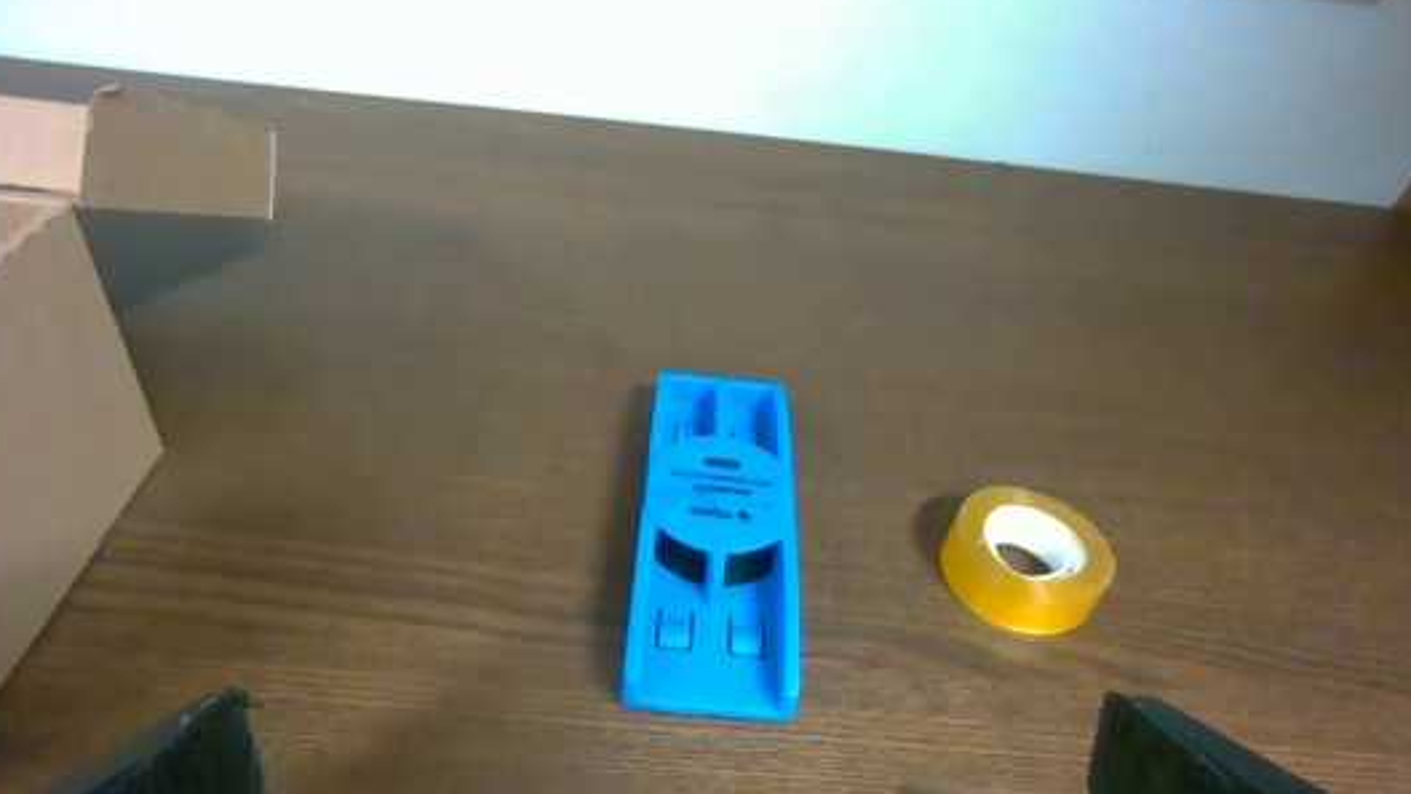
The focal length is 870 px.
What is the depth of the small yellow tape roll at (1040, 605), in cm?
28.3
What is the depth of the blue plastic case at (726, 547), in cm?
28.1
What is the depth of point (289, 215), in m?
0.456
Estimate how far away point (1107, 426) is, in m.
0.393
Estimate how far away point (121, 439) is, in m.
0.291
